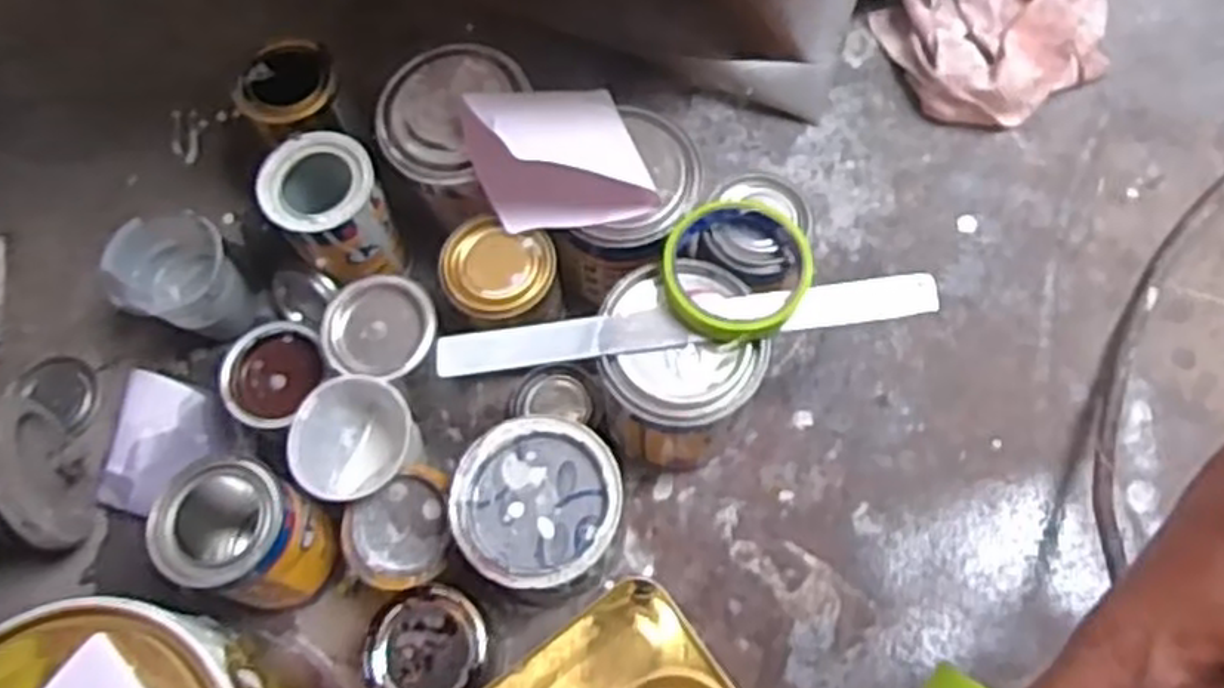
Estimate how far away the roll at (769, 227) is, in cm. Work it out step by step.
Endpoints: (659, 273), (813, 273)
Physical size: about 9.6 cm
Size in pixels = 813 - 659 = 154 px
Focal length: about 990 px
Depth = focal length * physical size / size in pixels = 990 * 9.6 / 154 = 61.7 cm
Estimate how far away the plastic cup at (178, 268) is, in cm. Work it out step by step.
Endpoints: (102, 288), (250, 288)
Physical size: about 10.6 cm
Size in pixels = 250 - 102 = 148 px
Depth = focal length * physical size / size in pixels = 990 * 10.6 / 148 = 70.9 cm
